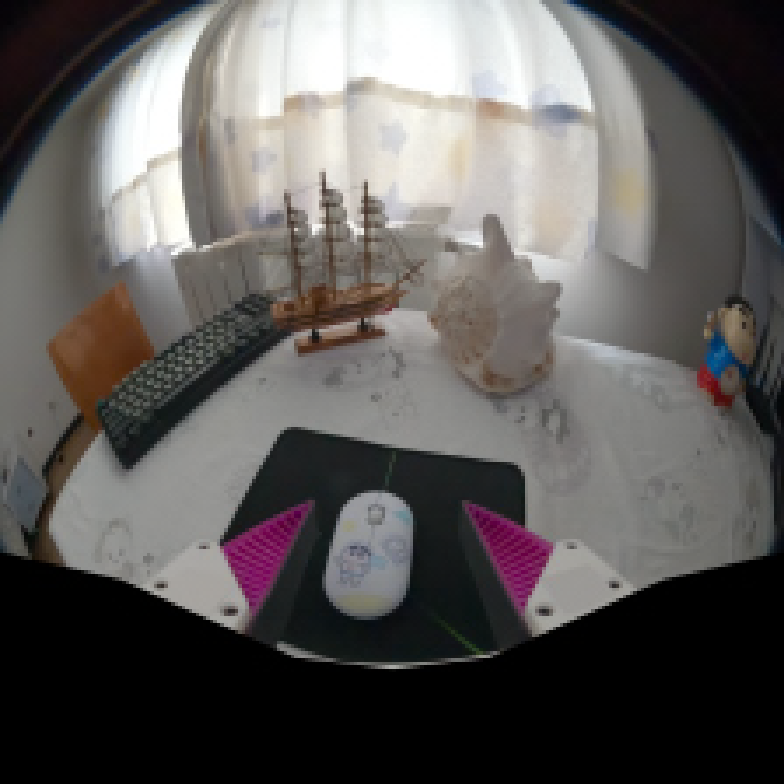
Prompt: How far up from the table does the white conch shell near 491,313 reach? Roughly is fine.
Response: 0.16 m

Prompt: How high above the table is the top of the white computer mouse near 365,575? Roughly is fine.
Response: 0.03 m

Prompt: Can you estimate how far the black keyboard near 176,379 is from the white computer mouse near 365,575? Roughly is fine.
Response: 0.33 m

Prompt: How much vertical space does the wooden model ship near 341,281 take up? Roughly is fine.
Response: 0.20 m

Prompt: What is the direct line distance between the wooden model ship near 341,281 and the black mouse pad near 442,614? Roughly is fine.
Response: 0.40 m

